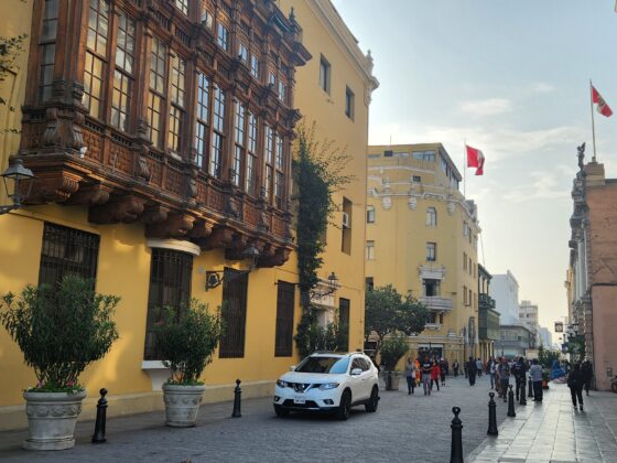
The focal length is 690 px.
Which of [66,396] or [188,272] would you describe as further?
[188,272]

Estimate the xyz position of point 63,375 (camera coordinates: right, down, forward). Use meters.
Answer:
(-3.72, 2.19, 10.81)

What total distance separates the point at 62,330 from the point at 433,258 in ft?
176

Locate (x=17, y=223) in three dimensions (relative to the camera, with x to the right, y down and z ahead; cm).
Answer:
(-518, -15, 1270)

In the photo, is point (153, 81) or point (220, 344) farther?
point (220, 344)

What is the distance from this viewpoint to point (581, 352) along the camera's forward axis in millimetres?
41122

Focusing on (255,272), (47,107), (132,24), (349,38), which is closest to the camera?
(47,107)

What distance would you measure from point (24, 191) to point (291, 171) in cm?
1280

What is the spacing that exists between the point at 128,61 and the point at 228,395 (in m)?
9.74

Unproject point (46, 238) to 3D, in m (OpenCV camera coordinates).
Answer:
(-4.97, 0.14, 13.52)

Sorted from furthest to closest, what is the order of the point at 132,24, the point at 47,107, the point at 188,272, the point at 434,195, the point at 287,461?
the point at 434,195, the point at 188,272, the point at 132,24, the point at 47,107, the point at 287,461

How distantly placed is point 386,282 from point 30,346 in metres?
51.0

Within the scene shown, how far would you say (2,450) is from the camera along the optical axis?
10369 millimetres

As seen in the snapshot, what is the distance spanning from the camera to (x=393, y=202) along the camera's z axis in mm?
61442

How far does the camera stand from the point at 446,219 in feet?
206

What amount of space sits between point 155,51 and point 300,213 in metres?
10.2

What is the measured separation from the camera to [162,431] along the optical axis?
1295cm

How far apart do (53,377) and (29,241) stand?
322 centimetres

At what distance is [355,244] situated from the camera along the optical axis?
99.6 ft

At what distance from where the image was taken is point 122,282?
15.5 meters

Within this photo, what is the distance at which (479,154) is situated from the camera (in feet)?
185

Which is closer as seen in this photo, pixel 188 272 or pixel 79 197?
pixel 79 197

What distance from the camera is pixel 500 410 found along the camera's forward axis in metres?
20.4
